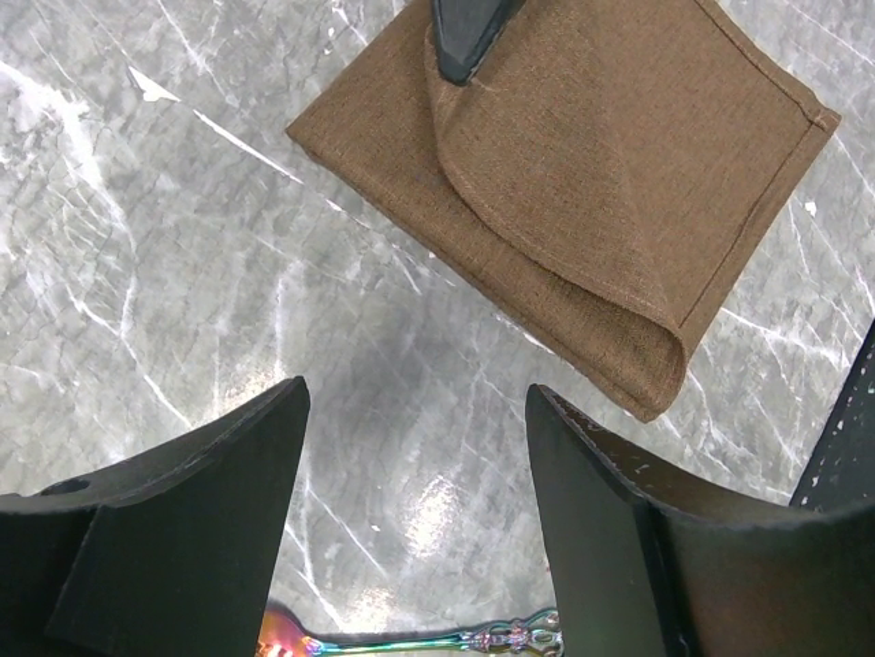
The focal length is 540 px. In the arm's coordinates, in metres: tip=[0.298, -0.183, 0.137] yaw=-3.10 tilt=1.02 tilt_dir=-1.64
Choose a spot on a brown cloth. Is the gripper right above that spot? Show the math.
Brown cloth: at (603, 181)
Where the gripper would land: (381, 398)
Error right in the image ≈ 0.119 m
Error up in the image ≈ 0.121 m
Image right, in the arm's axes = (cos(yaw), sin(yaw)) = (cos(-3.10), sin(-3.10)) = (-0.999, -0.042)
Image up, in the arm's axes = (-sin(yaw), cos(yaw)) = (0.042, -0.999)
Move = error right · image right + error up · image up = 0.119 · (-0.999, -0.042) + 0.121 · (0.042, -0.999) = (-0.114, -0.126) m
New position = tip + move = (0.298, -0.183) + (-0.114, -0.126) = (0.184, -0.309) m
Distance to move = √((-0.114)² + (-0.126)²) = 0.170 m
Lined up (within 0.02 m)? 0.170 ≥ 0.02, so no
